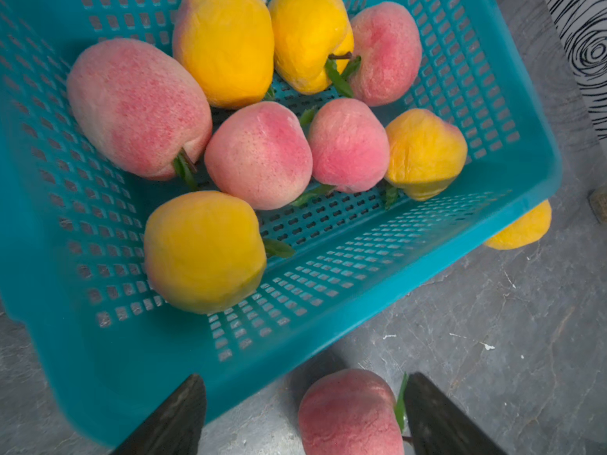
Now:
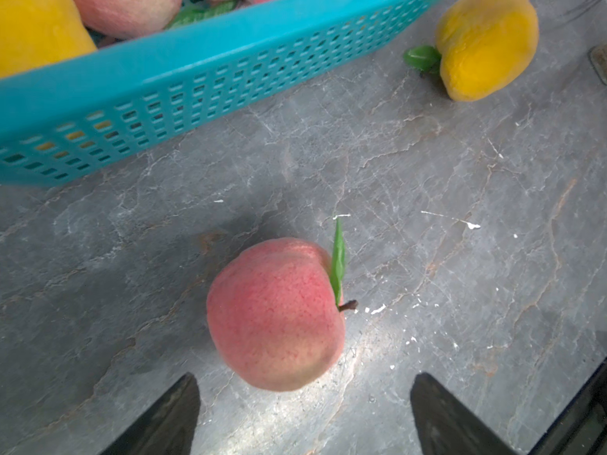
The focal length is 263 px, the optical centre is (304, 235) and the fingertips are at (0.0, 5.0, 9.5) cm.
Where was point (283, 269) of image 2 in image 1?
[370, 414]
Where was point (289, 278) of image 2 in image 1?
[375, 424]
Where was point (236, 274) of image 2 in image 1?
[331, 408]
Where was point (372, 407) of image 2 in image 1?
out of view
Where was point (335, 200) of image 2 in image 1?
[385, 323]
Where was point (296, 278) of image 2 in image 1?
[380, 424]
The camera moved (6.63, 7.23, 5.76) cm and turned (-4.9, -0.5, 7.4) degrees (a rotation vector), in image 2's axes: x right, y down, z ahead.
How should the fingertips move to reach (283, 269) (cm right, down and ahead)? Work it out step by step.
In image 1: (370, 414)
Lens distortion: small
Without the rotation = (370, 414) rotated by (4.9, 0.5, -7.4) degrees = (389, 374)
Shift in x = 389 - 283 = 106 px
Pixels from centre = 389 - 304 = 85 px
Depth = (focal length · move right - pixels from centre · move ahead) / shift = (263 · 6.63 - 85 · 5.76) / 106 = (1743.69 - 489.6) / 106 = 1254.09 / 106 = 11.8 cm
Right of the camera = (x - centre x) · depth / focal length = (283 - 304) · 11.8 / 263 = -0.9 cm
Down from the camera = (y - centre y) · depth / focal length = (269 - 235) · 11.8 / 263 = 1.5 cm
Offset = (right, down, depth) - fingertips = (-0.9, 1.5, 11.8) - (0.0, 5.0, 9.5) = (-0.9, -3.5, 2.3) cm
Would the fingertips close on that exact spot? no
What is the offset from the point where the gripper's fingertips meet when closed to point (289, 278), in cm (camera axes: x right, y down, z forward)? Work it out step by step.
In image 1: (375, 424)
Lens distortion: small
Without the rotation = (375, 424) rotated by (4.9, 0.5, -7.4) degrees = (395, 382)
Shift in x = 395 - 289 = 106 px
Pixels from centre = 395 - 304 = 91 px
Depth = (focal length · move right - pixels from centre · move ahead) / shift = (263 · 6.63 - 91 · 5.76) / 106 = (1743.69 - 524.16) / 106 = 1219.53 / 106 = 11.5 cm
Right of the camera ≈ -0.6 cm
Down from the camera ≈ 1.7 cm
Offset = (right, down, depth) - fingertips = (-0.6, 1.7, 11.5) - (0.0, 5.0, 9.5) = (-0.6, -3.3, 2.0) cm
Would the fingertips close on that exact spot? no
